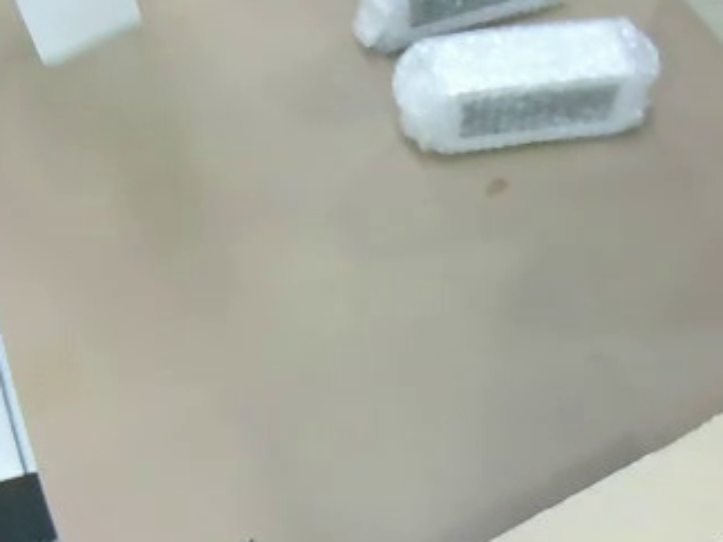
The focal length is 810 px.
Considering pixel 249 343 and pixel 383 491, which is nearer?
pixel 383 491

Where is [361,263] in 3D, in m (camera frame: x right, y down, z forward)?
(0.000, -0.005, 0.533)

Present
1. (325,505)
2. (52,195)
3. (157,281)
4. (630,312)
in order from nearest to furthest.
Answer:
(325,505) < (630,312) < (157,281) < (52,195)

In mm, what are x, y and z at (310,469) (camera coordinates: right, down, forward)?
(-32, 117, 472)

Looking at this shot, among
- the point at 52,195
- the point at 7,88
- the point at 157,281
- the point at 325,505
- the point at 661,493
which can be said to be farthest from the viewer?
the point at 7,88

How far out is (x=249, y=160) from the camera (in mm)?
579

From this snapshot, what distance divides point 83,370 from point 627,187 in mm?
392

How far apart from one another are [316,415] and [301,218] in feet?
0.461

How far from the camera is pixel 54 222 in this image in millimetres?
569

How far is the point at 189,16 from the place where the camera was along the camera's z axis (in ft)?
2.144

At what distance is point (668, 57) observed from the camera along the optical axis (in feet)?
1.975

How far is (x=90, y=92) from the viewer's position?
62.5 cm

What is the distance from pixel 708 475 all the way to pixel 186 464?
0.303 m

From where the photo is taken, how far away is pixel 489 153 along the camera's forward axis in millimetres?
567

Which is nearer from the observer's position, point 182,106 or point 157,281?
point 157,281

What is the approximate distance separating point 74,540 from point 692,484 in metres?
0.359

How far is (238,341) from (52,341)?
0.133 meters

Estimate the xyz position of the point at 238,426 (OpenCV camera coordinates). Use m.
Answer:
(-0.077, 0.094, 0.488)

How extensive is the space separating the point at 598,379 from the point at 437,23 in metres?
0.295

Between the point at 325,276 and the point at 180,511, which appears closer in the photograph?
the point at 180,511

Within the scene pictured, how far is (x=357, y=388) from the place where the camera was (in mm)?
494

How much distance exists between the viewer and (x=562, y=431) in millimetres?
470

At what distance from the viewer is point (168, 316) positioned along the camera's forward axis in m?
0.526
